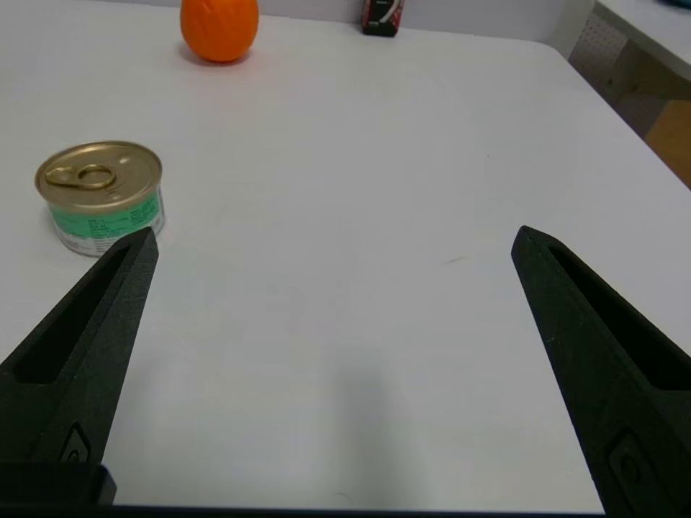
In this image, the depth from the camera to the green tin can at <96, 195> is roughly 0.243 m.
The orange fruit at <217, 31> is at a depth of 0.421 m.
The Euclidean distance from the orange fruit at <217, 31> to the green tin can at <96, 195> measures 0.251 m.
